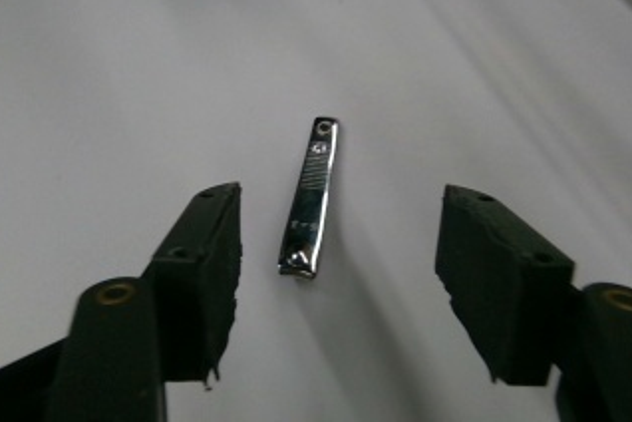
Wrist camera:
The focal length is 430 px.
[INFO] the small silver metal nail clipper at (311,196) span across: 1.0 centimeters
